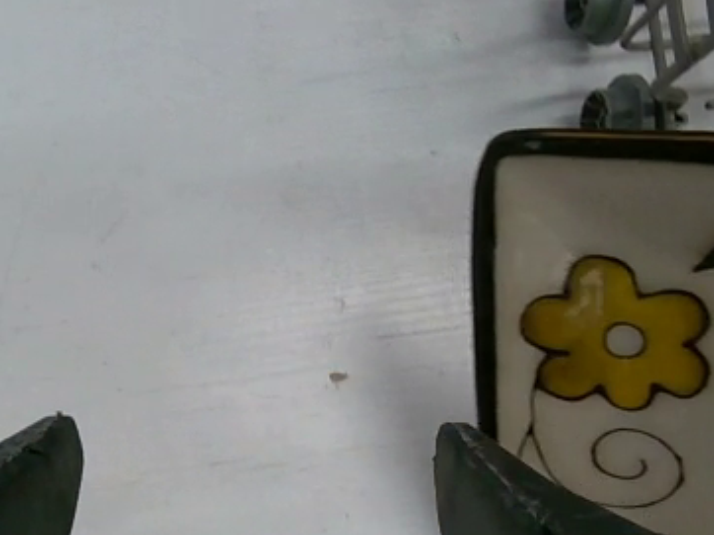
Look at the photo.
- range to the cream floral plate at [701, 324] from gripper tips (meters): 0.112
